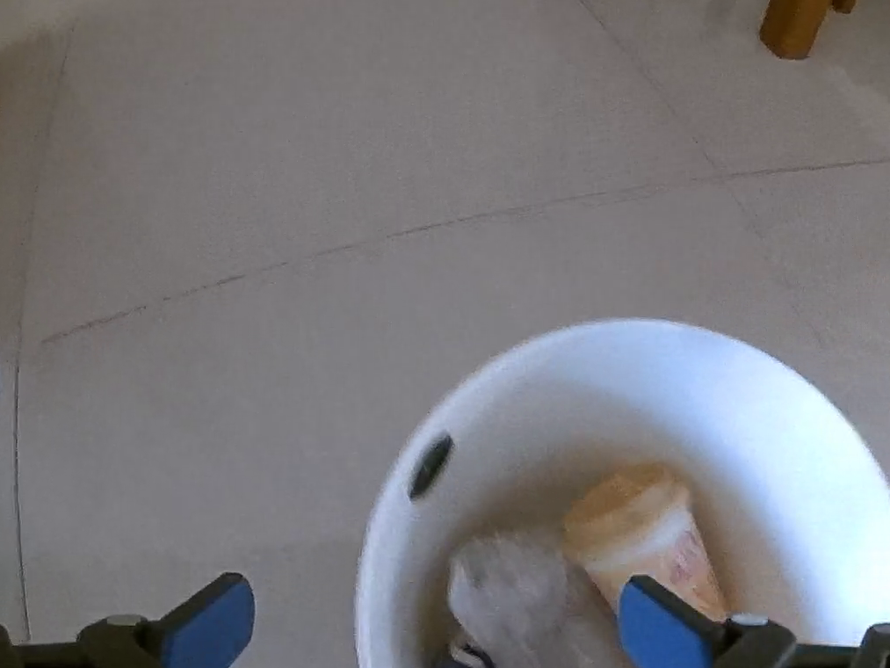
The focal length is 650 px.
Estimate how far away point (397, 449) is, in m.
0.480
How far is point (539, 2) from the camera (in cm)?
69.9
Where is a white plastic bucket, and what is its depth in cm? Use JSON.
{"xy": [793, 503], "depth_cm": 30.2}
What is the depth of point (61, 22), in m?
0.702
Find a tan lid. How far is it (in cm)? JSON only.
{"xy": [632, 498], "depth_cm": 34.9}
